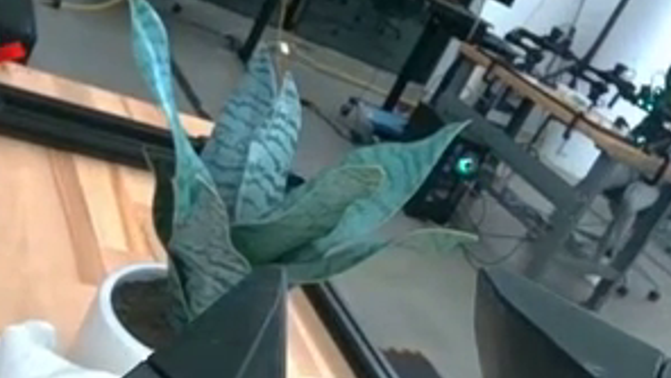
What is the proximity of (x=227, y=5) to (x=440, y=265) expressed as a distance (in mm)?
2040

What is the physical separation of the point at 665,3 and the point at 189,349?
4977 millimetres

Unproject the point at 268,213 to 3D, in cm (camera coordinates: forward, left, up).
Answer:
(34.7, 3.1, -1.1)

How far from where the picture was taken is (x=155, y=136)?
30.12 inches

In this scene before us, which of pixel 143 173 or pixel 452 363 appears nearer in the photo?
pixel 143 173

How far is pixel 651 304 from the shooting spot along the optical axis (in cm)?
377.5

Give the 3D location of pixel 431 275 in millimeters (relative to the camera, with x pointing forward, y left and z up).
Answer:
(3321, -431, -383)

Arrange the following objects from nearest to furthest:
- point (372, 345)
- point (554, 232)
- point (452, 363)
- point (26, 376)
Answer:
point (26, 376)
point (372, 345)
point (452, 363)
point (554, 232)

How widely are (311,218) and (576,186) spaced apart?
3.101m

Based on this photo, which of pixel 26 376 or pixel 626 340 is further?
pixel 26 376

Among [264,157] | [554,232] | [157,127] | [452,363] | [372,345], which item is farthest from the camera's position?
[554,232]

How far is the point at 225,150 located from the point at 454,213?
11.277ft

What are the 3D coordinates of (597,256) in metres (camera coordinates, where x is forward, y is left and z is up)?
(3.562, -1.260, -0.325)

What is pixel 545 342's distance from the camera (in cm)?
8.3

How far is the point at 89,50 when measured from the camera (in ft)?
10.568

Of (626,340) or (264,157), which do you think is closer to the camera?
(626,340)

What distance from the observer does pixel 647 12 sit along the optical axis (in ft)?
14.764

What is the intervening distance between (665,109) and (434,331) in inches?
62.23

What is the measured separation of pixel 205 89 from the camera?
346.5 centimetres

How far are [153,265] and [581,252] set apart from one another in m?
3.379

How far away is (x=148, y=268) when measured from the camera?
0.431 meters

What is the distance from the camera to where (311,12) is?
14.747 feet

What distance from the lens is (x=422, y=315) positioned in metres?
2.891
